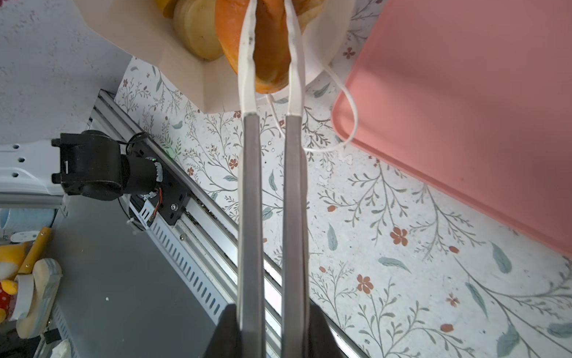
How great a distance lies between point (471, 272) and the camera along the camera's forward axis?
0.789ft

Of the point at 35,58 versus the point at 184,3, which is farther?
the point at 35,58

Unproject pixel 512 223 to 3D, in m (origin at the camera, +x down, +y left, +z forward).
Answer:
(0.037, -0.199, 0.225)

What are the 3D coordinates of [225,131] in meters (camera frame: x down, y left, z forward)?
(-0.072, 0.099, 0.393)

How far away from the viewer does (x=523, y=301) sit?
22.3cm

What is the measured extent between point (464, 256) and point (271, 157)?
0.242m

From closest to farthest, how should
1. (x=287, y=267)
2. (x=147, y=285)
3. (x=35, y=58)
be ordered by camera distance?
1. (x=287, y=267)
2. (x=147, y=285)
3. (x=35, y=58)

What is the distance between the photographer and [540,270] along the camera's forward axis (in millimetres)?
221

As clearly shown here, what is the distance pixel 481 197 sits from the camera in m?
0.241

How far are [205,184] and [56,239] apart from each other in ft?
1.730

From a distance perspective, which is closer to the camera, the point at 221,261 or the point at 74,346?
the point at 221,261

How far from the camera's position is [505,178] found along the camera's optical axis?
9.24 inches

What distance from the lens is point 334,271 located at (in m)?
0.295

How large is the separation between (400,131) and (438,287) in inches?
6.09

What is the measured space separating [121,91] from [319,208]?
52.8 cm

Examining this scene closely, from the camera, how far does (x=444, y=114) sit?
26.1cm

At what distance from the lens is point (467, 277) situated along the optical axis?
0.792 feet

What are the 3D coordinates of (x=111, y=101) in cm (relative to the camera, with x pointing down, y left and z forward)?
(-17.0, 41.1, 55.8)

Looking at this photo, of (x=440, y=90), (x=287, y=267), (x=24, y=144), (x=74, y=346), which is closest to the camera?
(x=287, y=267)

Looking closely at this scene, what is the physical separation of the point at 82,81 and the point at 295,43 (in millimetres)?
664

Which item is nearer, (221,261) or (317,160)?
(317,160)

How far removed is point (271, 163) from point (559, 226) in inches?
11.39

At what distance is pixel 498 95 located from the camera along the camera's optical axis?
24.3 cm
